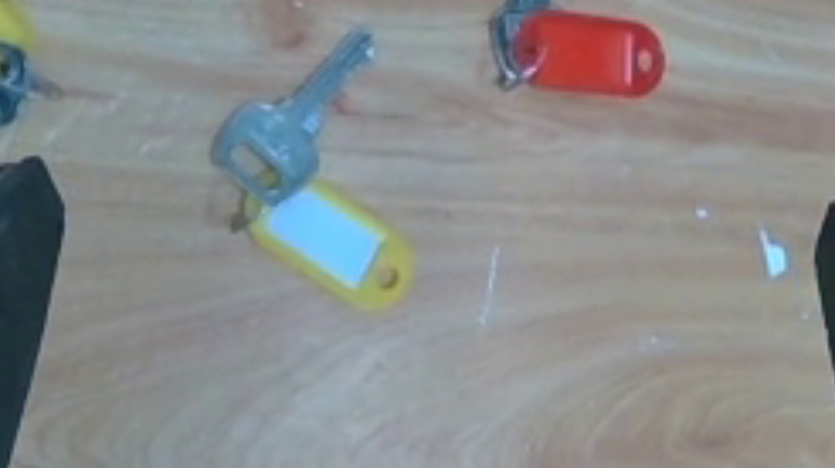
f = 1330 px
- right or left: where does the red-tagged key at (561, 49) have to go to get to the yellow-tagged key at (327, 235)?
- left
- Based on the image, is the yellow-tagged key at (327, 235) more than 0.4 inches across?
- yes
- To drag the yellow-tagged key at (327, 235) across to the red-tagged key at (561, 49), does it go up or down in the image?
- up
